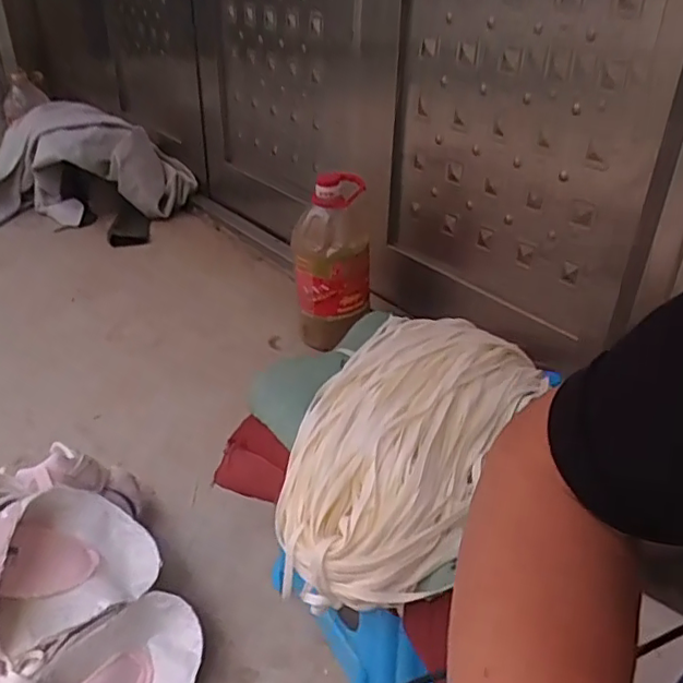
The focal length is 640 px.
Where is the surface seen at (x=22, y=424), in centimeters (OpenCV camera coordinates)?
(-60.3, 15.8, 120.4)

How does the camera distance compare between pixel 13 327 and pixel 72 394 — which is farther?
pixel 13 327

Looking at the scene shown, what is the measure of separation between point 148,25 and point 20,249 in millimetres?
761

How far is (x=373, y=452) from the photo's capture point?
579 mm

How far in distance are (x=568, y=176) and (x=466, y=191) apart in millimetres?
234

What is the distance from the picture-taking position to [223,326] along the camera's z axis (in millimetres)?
1489

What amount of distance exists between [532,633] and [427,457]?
0.337 m

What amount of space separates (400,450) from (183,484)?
0.560m

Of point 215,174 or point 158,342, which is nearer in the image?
point 158,342

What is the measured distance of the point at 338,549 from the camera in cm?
53.0

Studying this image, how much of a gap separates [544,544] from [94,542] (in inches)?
25.33

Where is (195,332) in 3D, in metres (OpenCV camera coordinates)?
(-0.336, -0.021, 1.471)

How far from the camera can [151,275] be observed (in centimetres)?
166.5

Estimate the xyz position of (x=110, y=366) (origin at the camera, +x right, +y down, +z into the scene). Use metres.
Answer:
(-0.502, 0.053, 1.388)

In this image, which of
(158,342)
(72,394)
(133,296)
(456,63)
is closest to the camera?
(456,63)

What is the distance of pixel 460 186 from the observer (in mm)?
1254

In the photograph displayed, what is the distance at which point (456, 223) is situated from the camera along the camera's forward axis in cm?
128.2

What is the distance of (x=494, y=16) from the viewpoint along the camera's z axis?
109.3 cm

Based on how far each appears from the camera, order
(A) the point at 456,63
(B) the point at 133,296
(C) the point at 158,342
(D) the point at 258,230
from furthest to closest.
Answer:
(D) the point at 258,230, (B) the point at 133,296, (C) the point at 158,342, (A) the point at 456,63

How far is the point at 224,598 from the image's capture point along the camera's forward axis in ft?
2.840

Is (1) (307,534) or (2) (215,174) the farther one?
(2) (215,174)

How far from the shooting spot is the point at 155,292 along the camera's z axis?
1.606m

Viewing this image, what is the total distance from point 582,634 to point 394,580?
313mm
